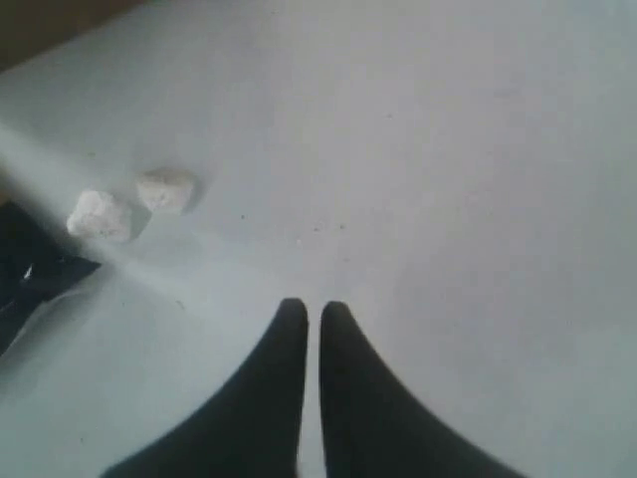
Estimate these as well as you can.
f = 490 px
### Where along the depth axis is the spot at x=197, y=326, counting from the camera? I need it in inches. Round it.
8 in.

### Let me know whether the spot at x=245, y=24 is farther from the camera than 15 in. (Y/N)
N.

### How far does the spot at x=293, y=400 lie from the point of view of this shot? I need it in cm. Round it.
8 cm.

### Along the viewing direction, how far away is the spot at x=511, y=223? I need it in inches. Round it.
9 in.

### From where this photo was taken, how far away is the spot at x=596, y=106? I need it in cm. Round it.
24 cm.

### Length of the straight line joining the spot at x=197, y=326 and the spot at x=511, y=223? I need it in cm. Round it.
15 cm.

